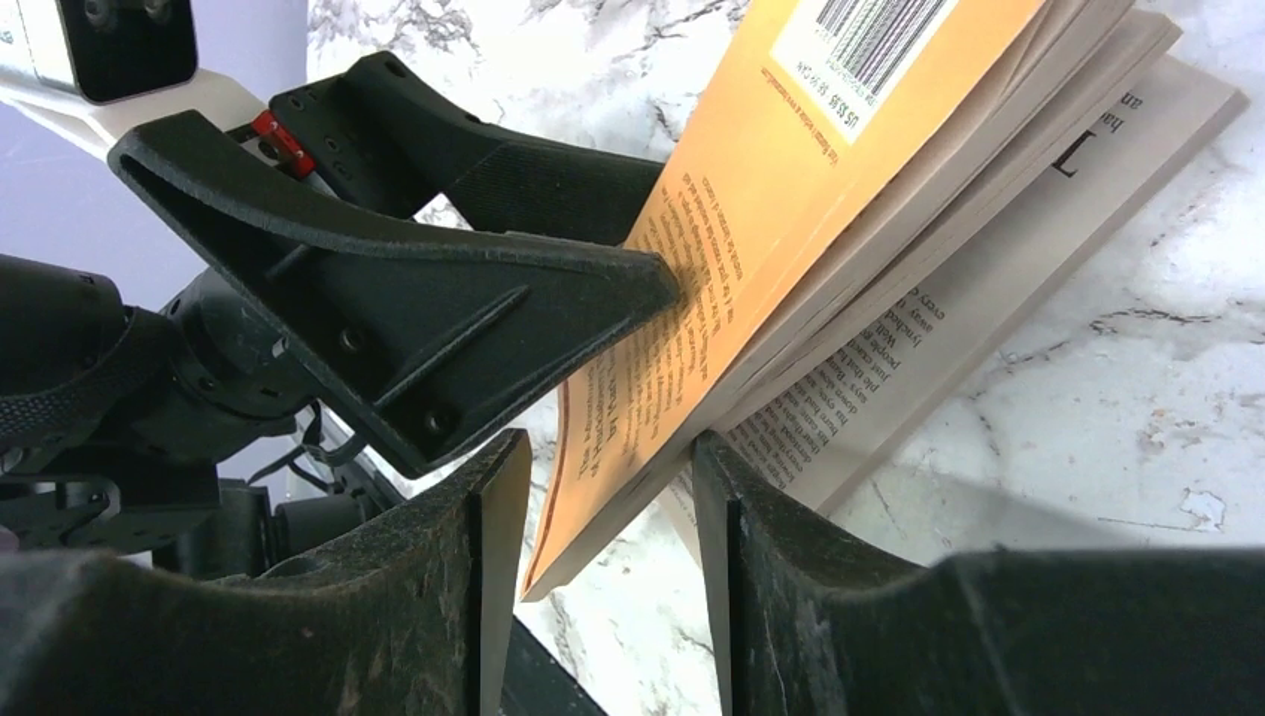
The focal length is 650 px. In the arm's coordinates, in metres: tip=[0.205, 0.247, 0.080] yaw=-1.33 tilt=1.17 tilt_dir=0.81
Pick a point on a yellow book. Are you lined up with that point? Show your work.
Yellow book: at (845, 78)
Going straight down, the gripper lands at: (639, 439)
Error right in the picture: about 0.044 m
Error up in the picture: about 0.077 m
Picture right, in the arm's axes = (cos(yaw), sin(yaw)) = (cos(-1.33), sin(-1.33)) = (0.238, -0.971)
Picture up, in the arm's axes = (-sin(yaw), cos(yaw)) = (0.971, 0.238)
Move = error right * picture right + error up * picture up = 0.044 * (0.238, -0.971) + 0.077 * (0.971, 0.238) = (0.085, -0.024) m
New position = tip + move = (0.205, 0.247) + (0.085, -0.024) = (0.290, 0.223) m
Distance to move = sqrt(0.085^2 + (-0.024)^2) = 0.088 m
Lined up (within 0.02 m)? 0.088 >= 0.02, so no
